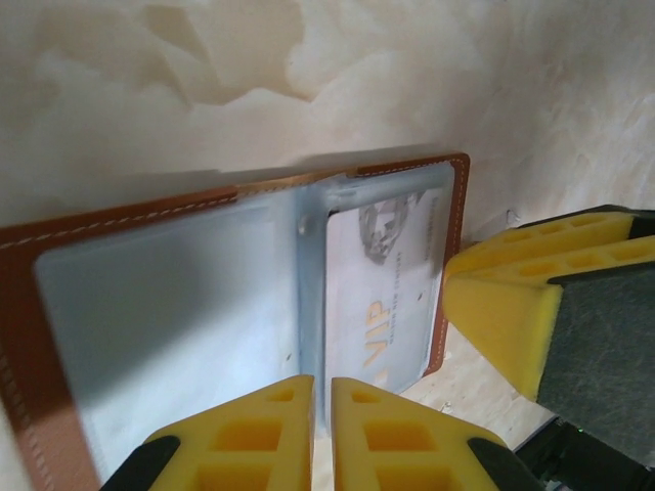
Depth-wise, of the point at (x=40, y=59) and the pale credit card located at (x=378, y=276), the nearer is the point at (x=40, y=59).
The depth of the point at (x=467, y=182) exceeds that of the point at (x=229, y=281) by 55 mm.
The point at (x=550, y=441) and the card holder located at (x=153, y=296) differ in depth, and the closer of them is the card holder located at (x=153, y=296).
